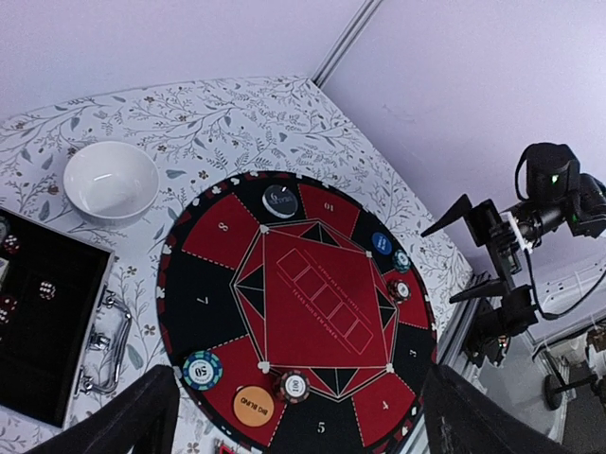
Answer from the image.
What's the distance between the point at <265, 367> and the point at <308, 271> (cm)?
Answer: ~16.3 cm
depth of the point at <308, 271>
I need it in cm.
Answer: ~48.0 cm
How far does the point at <239, 53> lie from the point of view of this shot (cm)?
Answer: ~62.1 cm
Is it the point at <519, 298> or the point at <151, 321> that's closer to the camera?
Answer: the point at <151, 321>
Tell me the distance from the viewpoint to the point at <159, 136>. I need it in cm.
Answer: ~47.8 cm
what depth is the point at <265, 367> at
I need it in cm.
Answer: ~36.4 cm
How far is the point at <151, 321> to the point at <519, 298> (cm)?
Answer: ~64.0 cm
